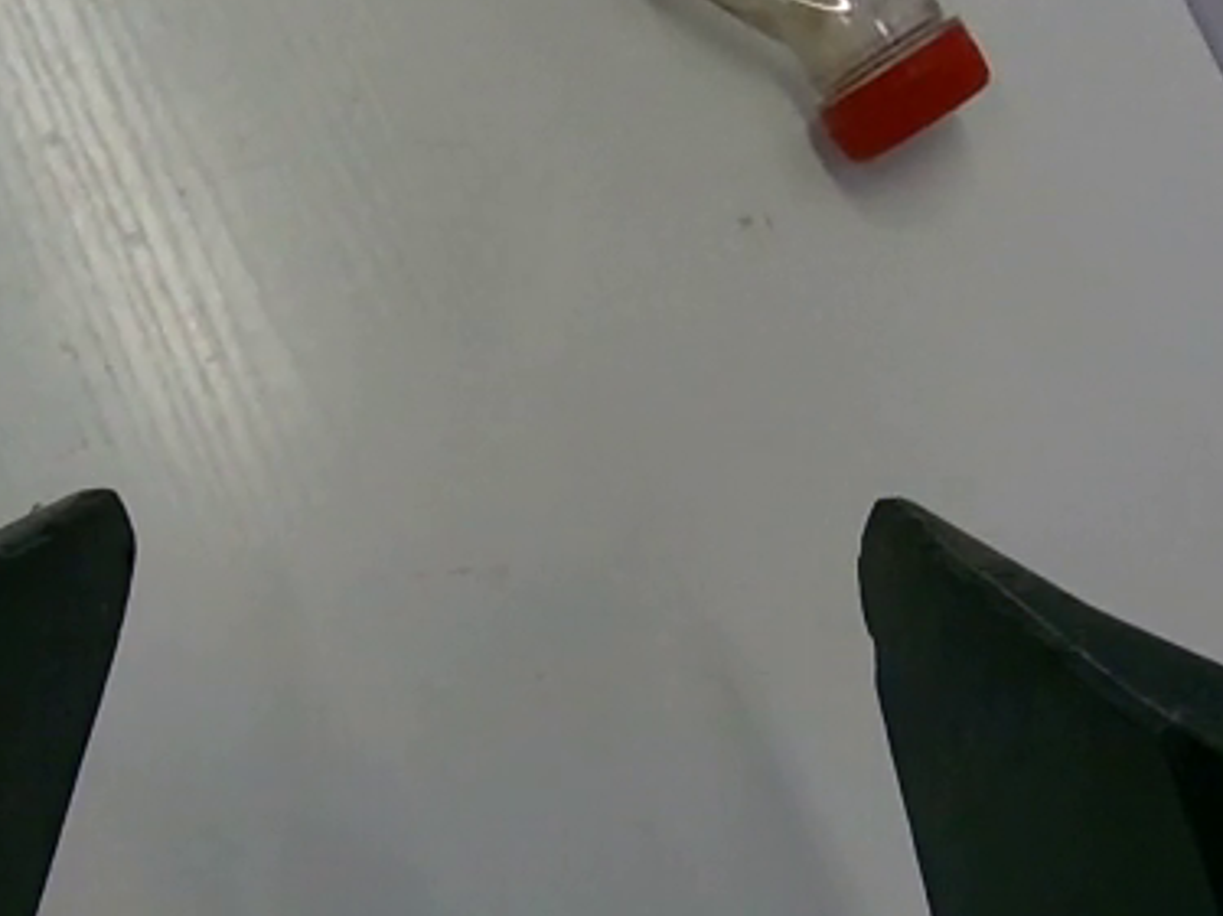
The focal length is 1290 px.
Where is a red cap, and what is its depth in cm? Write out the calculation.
Pixel: (940, 76)
Edge pixels: (837, 142), (975, 50)
Apparent size = sqrt((975 - 837)**2 + (142 - 50)**2) = 166 px
Actual size ~ 3.8 cm
Distance = focal length * actual size / apparent size = 1290 * 3.8 / 166 = 29.5 cm
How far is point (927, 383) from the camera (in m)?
0.33
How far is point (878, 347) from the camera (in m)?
0.33
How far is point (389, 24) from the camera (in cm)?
31.8
